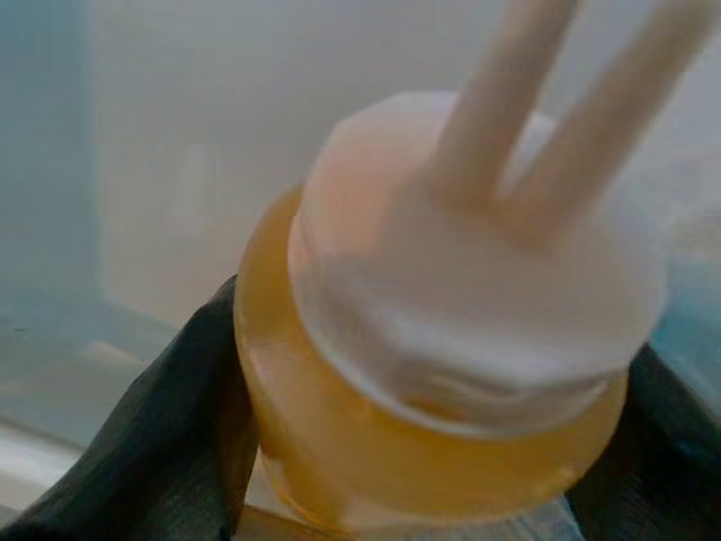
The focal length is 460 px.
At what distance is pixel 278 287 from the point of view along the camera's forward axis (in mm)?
61

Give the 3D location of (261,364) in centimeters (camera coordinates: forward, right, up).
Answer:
(5.8, -1.2, -1.2)

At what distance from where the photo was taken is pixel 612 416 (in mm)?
63

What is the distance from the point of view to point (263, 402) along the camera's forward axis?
0.06 metres

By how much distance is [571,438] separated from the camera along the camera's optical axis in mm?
62

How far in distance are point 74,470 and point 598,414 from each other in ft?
0.23

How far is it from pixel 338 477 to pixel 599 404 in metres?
0.04

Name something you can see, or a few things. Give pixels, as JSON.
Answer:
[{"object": "white cap", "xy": [472, 306]}, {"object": "yellow juice bottle", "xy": [372, 450]}]

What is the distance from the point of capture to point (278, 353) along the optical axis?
0.06 meters

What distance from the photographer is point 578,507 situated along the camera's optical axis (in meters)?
0.07

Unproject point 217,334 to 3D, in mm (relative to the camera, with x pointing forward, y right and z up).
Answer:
(64, -20, -10)

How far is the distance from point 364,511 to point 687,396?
0.151 feet

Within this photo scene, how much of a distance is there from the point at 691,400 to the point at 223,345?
63mm

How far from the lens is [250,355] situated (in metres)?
0.06

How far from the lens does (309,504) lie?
73 mm
